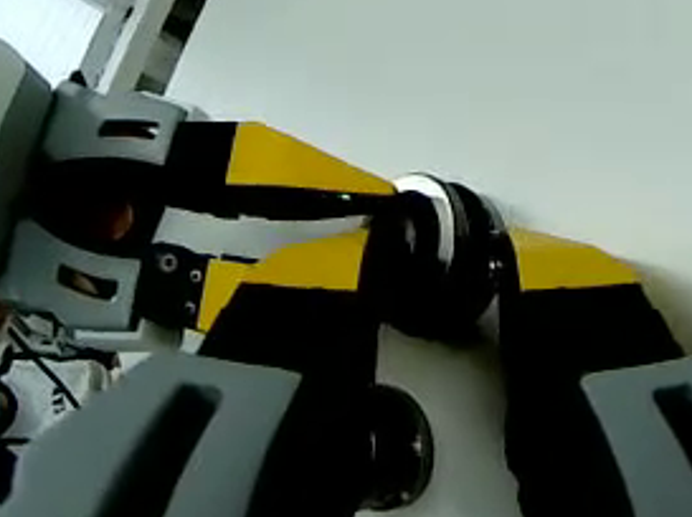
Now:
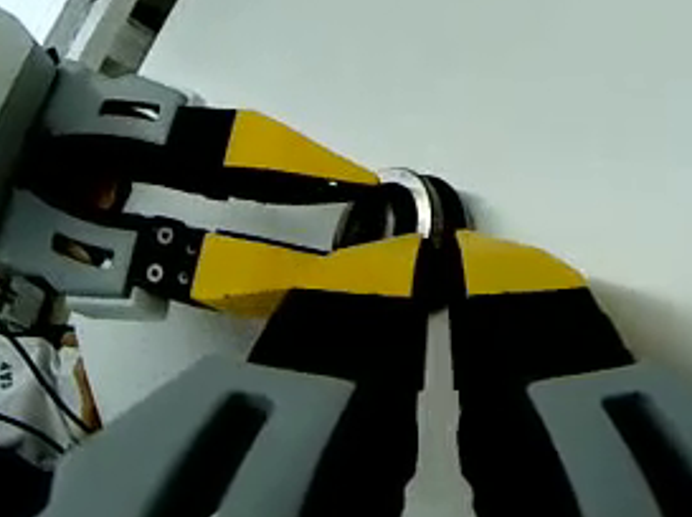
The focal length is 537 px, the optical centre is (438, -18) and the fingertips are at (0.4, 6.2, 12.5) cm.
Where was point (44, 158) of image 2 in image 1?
[45, 187]
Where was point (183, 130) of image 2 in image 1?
[183, 147]
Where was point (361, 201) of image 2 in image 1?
[379, 213]
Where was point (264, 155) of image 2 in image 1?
[269, 170]
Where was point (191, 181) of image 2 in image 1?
[198, 201]
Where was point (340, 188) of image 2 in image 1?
[355, 201]
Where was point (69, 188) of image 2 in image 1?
[76, 218]
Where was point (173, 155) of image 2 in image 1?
[174, 175]
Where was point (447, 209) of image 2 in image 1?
[471, 215]
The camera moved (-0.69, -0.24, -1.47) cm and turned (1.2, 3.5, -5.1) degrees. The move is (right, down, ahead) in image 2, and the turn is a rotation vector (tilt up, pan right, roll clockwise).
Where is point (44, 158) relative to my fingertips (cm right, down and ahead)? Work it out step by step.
Match in image 1: (45, 187)
Lens distortion: too large to triangulate
Depth ≈ 14.1 cm
Right of the camera ≈ -13.6 cm
Down from the camera ≈ 6.1 cm
Offset = (right, down, depth) − fingertips = (-13.6, 6.1, 14.1) − (0.4, 6.2, 12.5) = (-14.0, -0.1, 1.6) cm
Between the fingers? no
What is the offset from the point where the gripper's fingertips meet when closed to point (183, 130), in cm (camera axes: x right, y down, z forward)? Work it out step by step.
Match in image 1: (183, 147)
Lens distortion: noticeable, but triangulation still works here
With the camera's turn undone = (183, 147) rotated by (-1.2, -3.5, 5.1) degrees = (125, 139)
Disparity in x = 125 − 183 = -58 px
Pixels from centre = 125 − 438 = -313 px
Depth = (focal length × move right − pixels from centre × move ahead) / disparity = (537 × (-0.69) − (-313) × (-1.47)) / (-58) = (-370.53 − 460.11) / (-58) = -830.64 / (-58) = 14.3 cm
Right of the camera ≈ -7.6 cm
Down from the camera ≈ 4.4 cm
Offset = (right, down, depth) − fingertips = (-7.6, 4.4, 14.3) − (0.4, 6.2, 12.5) = (-8.0, -1.8, 1.8) cm
Between the fingers? no
